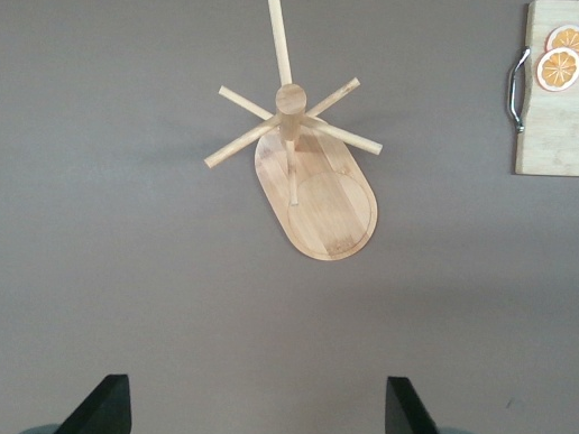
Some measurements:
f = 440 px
What's the depth to point [488, 283] in centimetres? Reply in plain English.
It's about 64.7 cm away.

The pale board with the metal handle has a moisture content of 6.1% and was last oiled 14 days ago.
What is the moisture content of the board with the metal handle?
The board's moisture content is 6.1%.

The point seen at [303, 149] is how far from point [141, 319] in centimetres? Reply in plain English.
They're about 34.7 cm apart.

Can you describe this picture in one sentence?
A wooden rack with several pegs and an oval base sits on a plain grey surface, with part of a pale board decorated with orange slices at the right edge and two dark gripper fingers at the bottom.

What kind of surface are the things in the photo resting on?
They are on a plain grey surface.

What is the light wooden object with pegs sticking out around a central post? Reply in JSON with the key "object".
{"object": "mug tree rack"}

